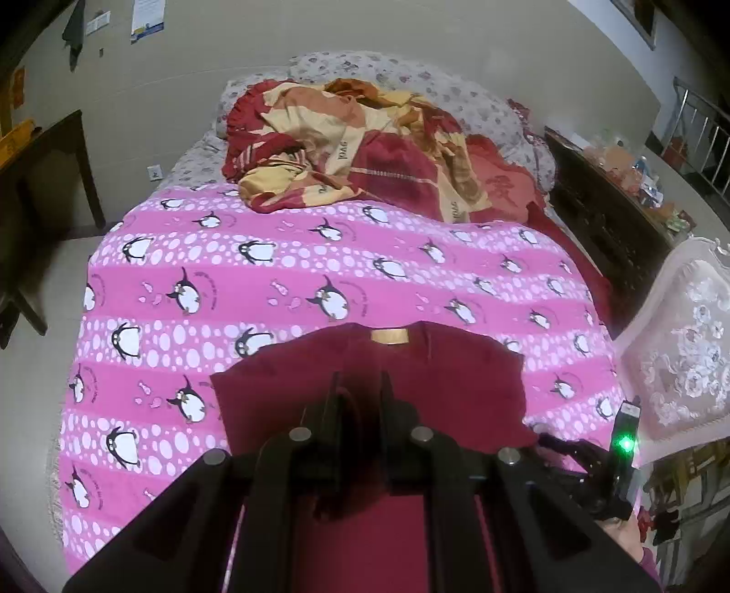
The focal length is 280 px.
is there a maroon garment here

yes

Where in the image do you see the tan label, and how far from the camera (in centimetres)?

x=389, y=335, 34.8 cm

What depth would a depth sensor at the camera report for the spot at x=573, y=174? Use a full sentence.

Seen from the camera, the spot at x=573, y=174 lies at a depth of 90.2 cm.

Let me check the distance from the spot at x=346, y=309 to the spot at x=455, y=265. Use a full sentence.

distance from the spot at x=346, y=309 to the spot at x=455, y=265 is roughly 24.4 cm

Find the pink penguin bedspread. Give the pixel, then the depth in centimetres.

x=274, y=283, 34.1 cm

